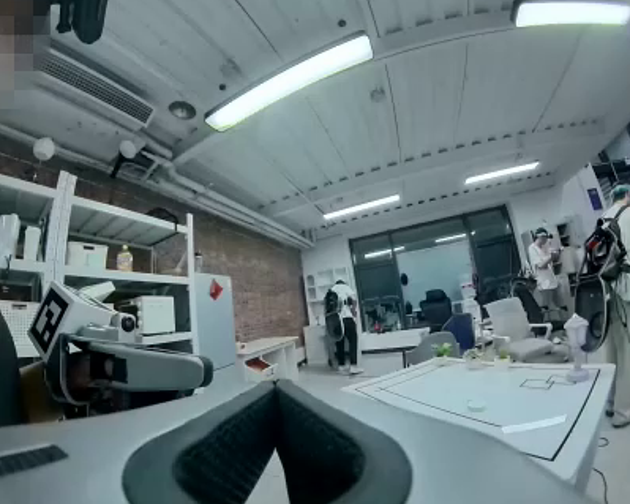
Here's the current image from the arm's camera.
distance camera to the point at (256,376)	7.3 ft
point-to-point distance the point at (223,362)–the point at (472,250)	17.1 ft
nearest pick (the point at (378,270), the point at (180,223))	the point at (180,223)
viewer distance to the point at (468,330)	7.8 ft
the point at (472,250) or the point at (247,329) in front	the point at (247,329)
